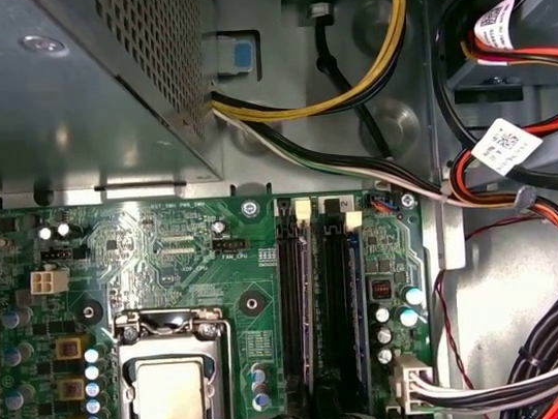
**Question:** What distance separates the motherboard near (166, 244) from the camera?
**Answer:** The motherboard near (166, 244) sits about 19.0 centimeters away.

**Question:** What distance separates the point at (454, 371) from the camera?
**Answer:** The point at (454, 371) sits about 18.9 centimeters away.

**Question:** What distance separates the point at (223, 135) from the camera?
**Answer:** The point at (223, 135) sits about 20.4 centimeters away.

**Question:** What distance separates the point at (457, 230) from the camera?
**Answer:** The point at (457, 230) sits about 19.3 centimeters away.

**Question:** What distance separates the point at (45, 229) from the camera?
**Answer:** The point at (45, 229) sits about 18.2 centimeters away.

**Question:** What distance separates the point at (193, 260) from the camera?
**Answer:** The point at (193, 260) sits about 18.9 centimeters away.

